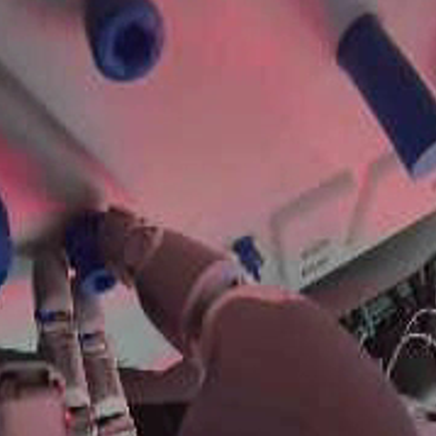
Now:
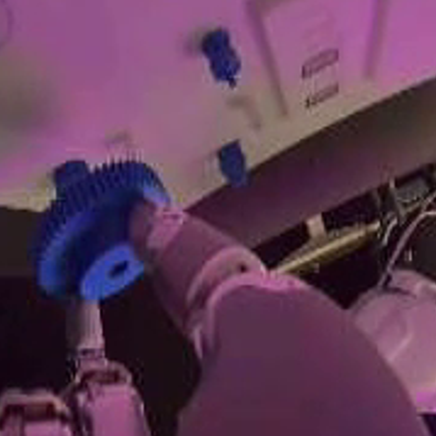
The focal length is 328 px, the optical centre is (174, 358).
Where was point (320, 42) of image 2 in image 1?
[317, 237]
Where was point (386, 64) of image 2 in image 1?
[364, 235]
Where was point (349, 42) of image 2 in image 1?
[338, 230]
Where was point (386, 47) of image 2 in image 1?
[365, 226]
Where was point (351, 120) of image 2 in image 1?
[334, 273]
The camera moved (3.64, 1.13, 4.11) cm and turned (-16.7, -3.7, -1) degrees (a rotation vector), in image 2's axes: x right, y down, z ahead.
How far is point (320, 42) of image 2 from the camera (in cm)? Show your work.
Same point in image 1: (317, 237)
Lens distortion: too large to triangulate
Estimated depth ~ 13.2 cm
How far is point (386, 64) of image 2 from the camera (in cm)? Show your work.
Same point in image 1: (364, 235)
Lens distortion: too large to triangulate
Estimated depth ~ 15.9 cm
